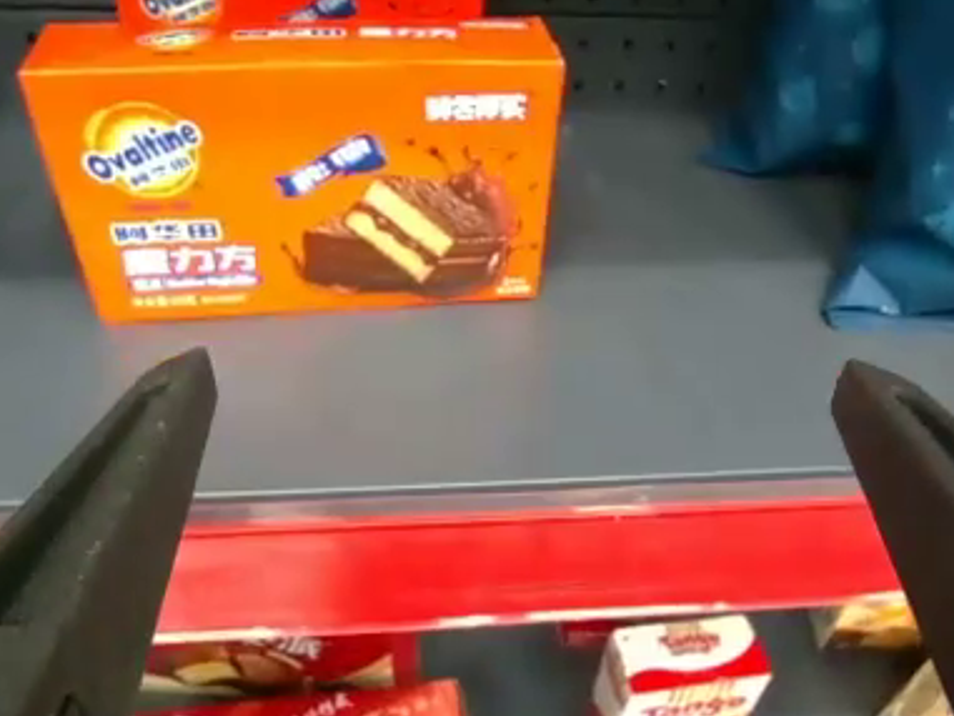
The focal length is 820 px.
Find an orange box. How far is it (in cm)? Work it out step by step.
Location: (289, 168)
Edge pixels: (47, 173), (551, 165)
Apparent span = √((551 − 47)² + (173 − 165)²) = 504 px
Real span ≈ 17.5 cm
Distance = focal length × real span ÷ apparent span = 820 × 17.5 ÷ 504 = 28.5 cm
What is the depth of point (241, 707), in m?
0.529
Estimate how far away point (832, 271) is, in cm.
37.9
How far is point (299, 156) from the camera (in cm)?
28.5
